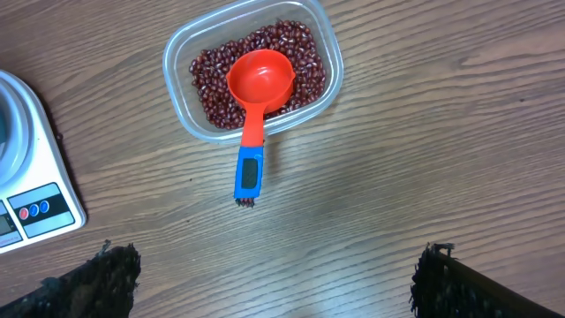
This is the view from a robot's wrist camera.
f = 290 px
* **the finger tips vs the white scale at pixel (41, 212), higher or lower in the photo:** lower
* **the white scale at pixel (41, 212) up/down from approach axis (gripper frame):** 0.13 m down
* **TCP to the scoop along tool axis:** 0.23 m
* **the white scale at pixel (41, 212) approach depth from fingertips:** 0.21 m
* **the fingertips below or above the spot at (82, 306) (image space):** above
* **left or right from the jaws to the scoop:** left
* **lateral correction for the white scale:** left
